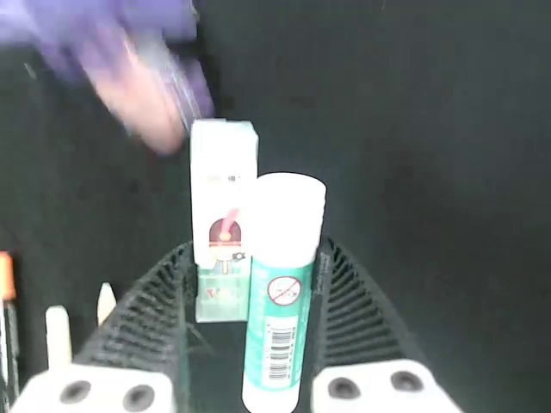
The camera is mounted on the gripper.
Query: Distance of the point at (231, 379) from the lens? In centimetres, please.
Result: Around 23.9 cm
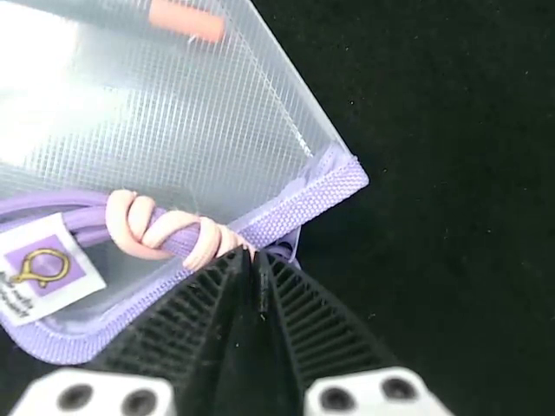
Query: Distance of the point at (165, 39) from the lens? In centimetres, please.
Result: Around 15.4 cm
